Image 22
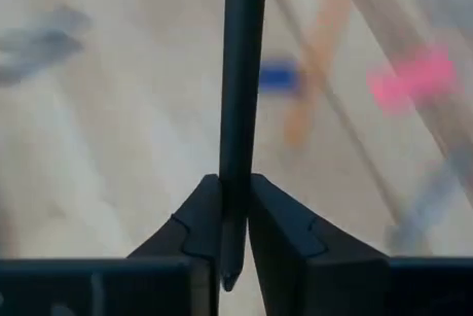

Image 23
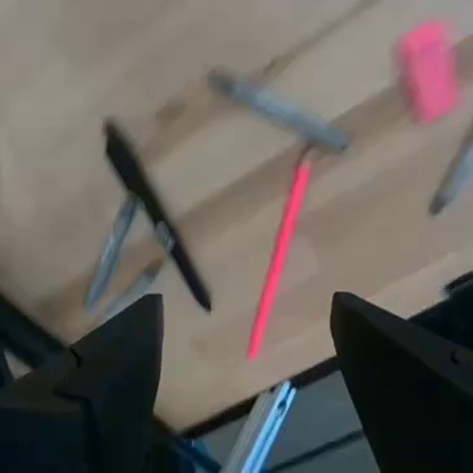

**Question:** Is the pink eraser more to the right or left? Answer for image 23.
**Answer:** right

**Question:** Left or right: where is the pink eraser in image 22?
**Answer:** right

